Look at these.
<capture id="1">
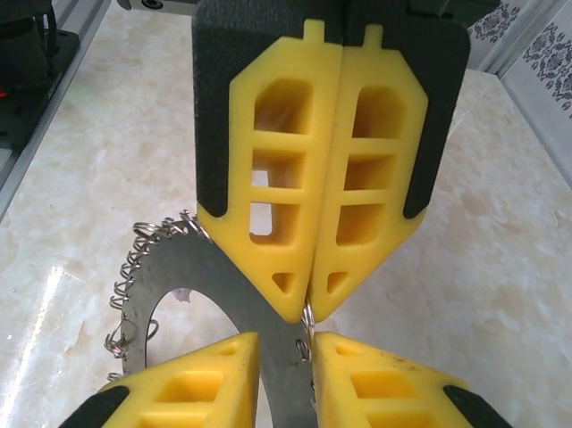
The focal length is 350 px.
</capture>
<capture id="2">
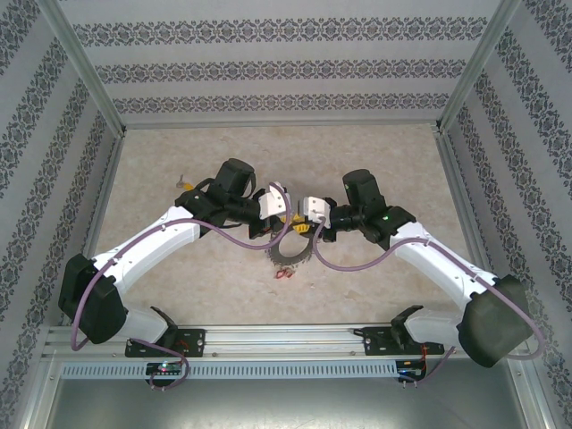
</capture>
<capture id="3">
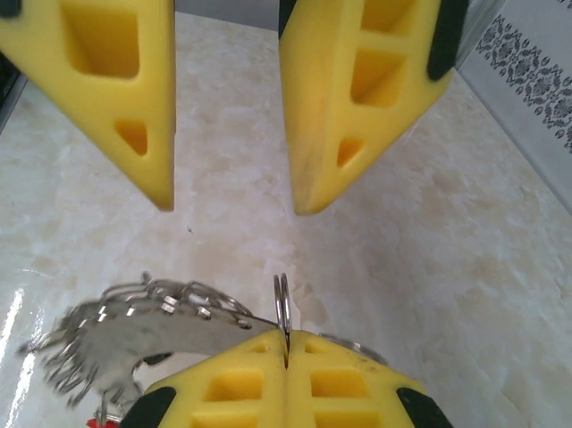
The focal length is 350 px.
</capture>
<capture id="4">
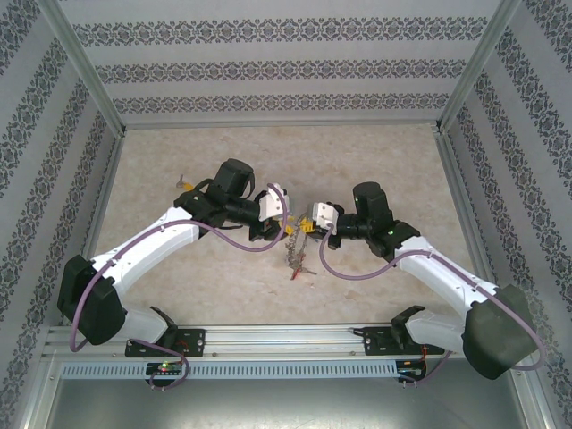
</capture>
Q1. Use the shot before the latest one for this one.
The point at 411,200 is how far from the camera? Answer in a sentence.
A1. From where the picture was taken, the point at 411,200 is about 16.8 in away.

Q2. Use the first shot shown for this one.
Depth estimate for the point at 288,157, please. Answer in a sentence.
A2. Relative to the camera, the point at 288,157 sits at a depth of 2.9 in.

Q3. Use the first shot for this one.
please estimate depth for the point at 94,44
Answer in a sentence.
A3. The camera sees the point at 94,44 at a depth of 17.6 in.

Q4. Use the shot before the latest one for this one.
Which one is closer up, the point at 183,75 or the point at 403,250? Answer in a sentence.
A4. Looking at the point at 183,75 and the point at 403,250, what sits nearer the lens is the point at 403,250.

